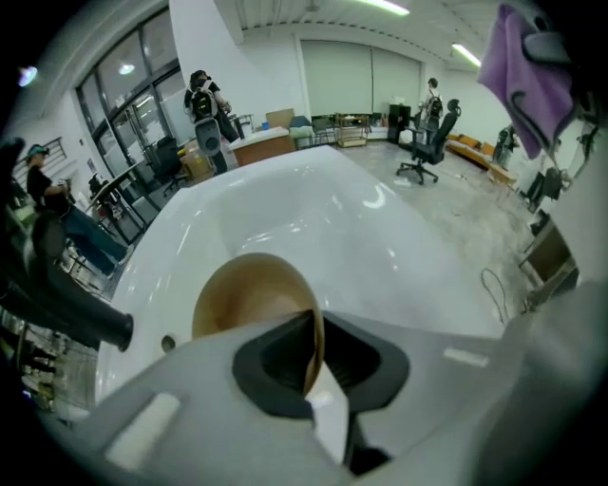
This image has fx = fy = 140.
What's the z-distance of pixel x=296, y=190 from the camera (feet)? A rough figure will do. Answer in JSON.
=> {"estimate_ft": 1}
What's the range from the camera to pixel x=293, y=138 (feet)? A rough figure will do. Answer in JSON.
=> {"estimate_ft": 9}
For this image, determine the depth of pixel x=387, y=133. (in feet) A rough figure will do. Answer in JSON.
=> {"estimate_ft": 11}
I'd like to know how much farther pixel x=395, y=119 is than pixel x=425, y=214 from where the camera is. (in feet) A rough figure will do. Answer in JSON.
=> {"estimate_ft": 5}
